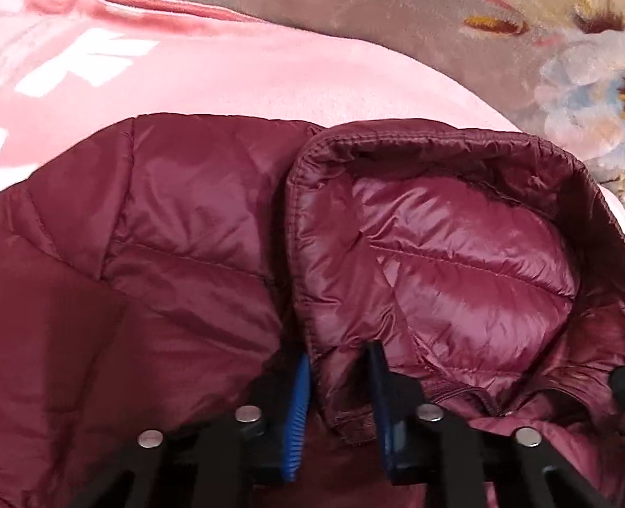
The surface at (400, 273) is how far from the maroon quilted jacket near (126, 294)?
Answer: About 11.4cm.
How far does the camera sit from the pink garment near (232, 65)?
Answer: About 19.6cm.
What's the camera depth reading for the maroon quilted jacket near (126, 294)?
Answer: About 10.2cm.
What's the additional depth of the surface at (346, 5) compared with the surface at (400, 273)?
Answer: About 6.5cm.
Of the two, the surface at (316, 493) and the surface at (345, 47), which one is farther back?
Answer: The surface at (345, 47).
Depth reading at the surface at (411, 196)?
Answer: About 16.0cm.
